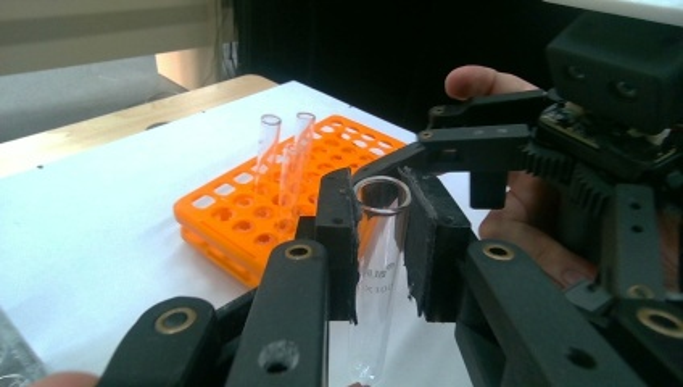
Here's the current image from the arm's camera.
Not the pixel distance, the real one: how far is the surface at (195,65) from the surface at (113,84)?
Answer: 0.50 m.
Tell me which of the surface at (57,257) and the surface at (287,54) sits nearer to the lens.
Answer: The surface at (57,257).
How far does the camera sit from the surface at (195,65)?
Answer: 1.83 m.
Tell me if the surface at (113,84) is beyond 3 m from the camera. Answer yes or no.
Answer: No.
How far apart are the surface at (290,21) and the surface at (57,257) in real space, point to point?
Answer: 1.29 m.
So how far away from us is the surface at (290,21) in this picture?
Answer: 1.35 m.
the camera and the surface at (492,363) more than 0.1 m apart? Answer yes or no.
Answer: No.
